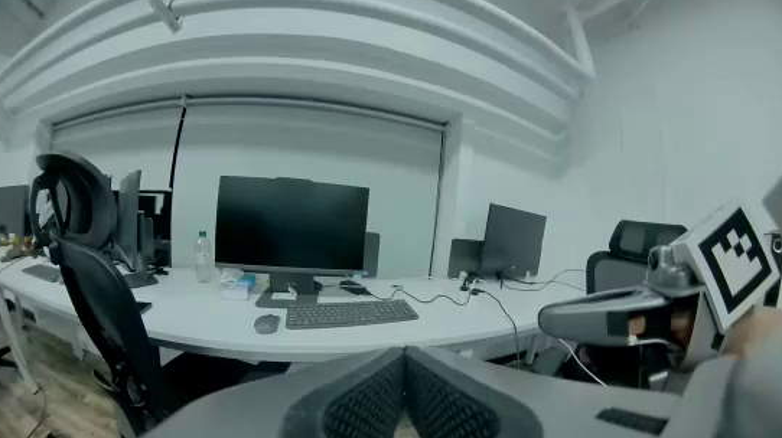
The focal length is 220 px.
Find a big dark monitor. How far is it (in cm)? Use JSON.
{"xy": [514, 235], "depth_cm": 119.3}
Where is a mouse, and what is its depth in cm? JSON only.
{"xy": [267, 323], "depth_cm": 52.1}
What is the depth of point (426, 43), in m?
0.98
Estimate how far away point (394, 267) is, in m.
1.43
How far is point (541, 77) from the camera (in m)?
1.05
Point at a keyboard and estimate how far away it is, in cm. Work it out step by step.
Location: (362, 313)
Edges: (285, 317), (414, 310)
Span in pixels = √((414 - 285)² + (317 - 310)²) = 129 px
Real span ≈ 41.9 cm
Distance from the camera = focal length × real span / span in pixels = 220 × 41.9 / 129 = 71.5 cm
